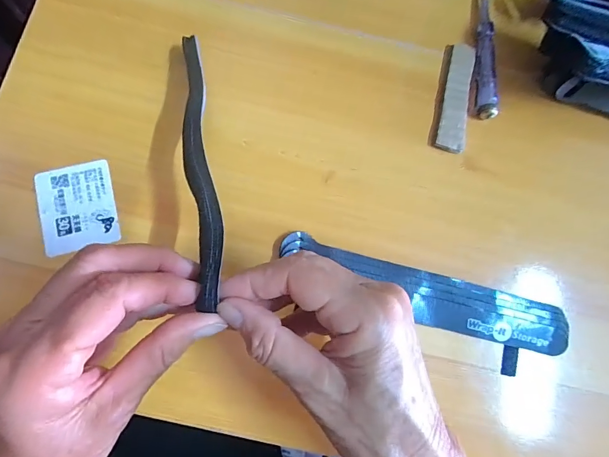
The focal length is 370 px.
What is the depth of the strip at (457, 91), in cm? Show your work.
Edges: (466, 44), (448, 151)
True size ~ 8.1 cm
Size in the image = sqrt((466 - 448)**2 + (151 - 44)**2) = 109 px
Distance from the camera = focal length * true size / size in the image = 370 * 8.1 / 109 = 27.5 cm
